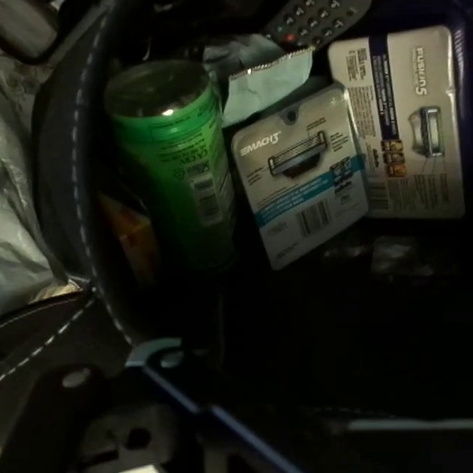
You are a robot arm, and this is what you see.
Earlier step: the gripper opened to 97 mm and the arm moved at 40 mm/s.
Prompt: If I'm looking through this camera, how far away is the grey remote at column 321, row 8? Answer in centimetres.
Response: 35.5 centimetres.

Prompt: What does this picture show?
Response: It shows a dimly lit dark bag or container with light stitching, holding a green canister, packaged razor cartridges and a remote control.

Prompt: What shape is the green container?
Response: A cylinder

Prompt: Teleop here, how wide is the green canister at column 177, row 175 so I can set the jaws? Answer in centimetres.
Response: 6.6 centimetres.

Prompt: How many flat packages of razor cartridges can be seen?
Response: There are two razor cartridge packages.

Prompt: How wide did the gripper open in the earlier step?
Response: 97 mm

